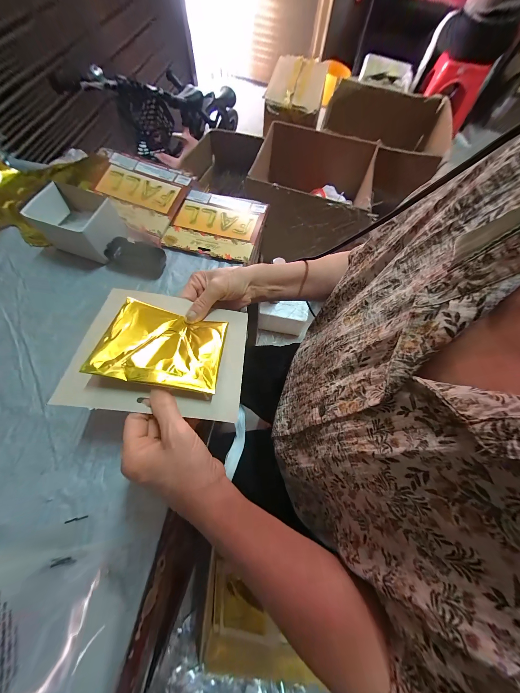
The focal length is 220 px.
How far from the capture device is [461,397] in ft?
0.45

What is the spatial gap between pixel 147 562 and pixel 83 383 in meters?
0.23

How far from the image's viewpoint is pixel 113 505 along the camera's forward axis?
0.30 m

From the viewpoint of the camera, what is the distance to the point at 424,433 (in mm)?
164

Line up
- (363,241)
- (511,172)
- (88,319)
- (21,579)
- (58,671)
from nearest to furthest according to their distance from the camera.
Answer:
(511,172) < (58,671) < (21,579) < (88,319) < (363,241)

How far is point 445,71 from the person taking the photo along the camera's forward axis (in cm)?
158.1

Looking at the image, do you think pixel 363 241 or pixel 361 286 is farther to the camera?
pixel 363 241

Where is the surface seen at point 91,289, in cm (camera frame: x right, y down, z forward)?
(-31.6, -10.7, 41.8)

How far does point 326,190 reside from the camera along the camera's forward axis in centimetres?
101.3

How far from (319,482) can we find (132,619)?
0.855ft

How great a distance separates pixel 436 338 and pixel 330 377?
0.12 metres

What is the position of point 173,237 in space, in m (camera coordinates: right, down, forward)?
(-0.179, -0.227, 0.462)

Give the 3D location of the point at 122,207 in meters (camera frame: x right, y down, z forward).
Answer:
(-0.288, -0.292, 0.468)

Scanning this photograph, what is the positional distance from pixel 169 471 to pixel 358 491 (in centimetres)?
17.0

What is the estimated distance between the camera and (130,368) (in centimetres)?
23.4

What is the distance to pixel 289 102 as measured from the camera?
3.467ft

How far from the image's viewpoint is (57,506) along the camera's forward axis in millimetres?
297

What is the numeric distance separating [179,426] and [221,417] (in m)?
0.05

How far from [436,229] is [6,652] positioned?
2.062ft

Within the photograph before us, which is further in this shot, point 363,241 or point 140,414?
point 363,241

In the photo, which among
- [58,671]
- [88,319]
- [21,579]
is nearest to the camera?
[58,671]

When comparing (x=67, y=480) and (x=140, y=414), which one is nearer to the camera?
(x=140, y=414)

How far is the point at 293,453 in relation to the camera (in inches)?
12.83
